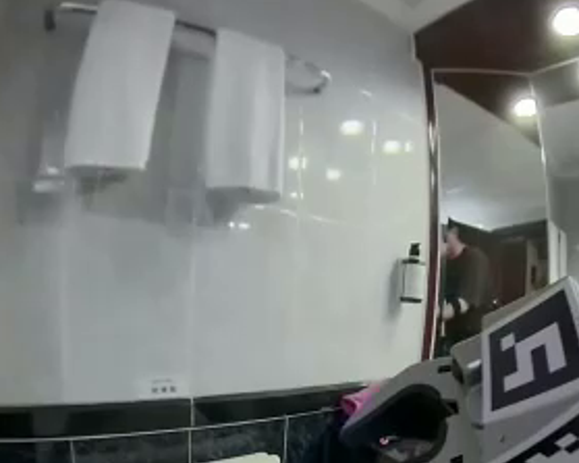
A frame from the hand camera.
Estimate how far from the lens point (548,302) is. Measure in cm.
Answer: 13.0 centimeters
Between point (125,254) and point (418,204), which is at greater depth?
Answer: point (418,204)
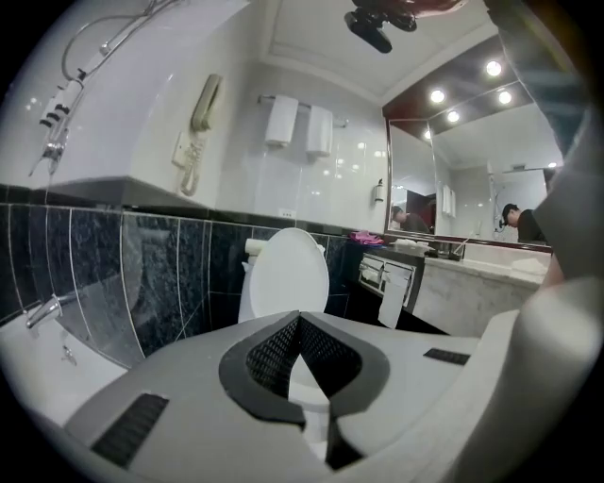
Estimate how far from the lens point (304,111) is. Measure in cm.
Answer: 76.2 centimeters
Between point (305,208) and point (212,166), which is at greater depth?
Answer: point (305,208)
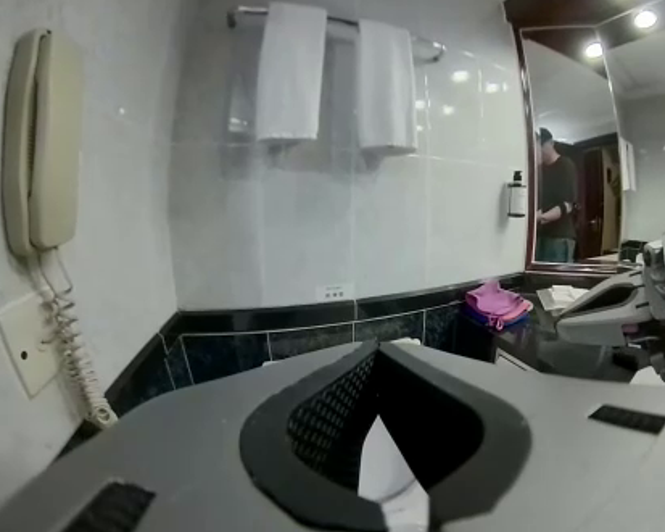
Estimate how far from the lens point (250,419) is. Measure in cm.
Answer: 6.2 centimeters
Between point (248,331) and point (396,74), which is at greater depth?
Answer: point (248,331)
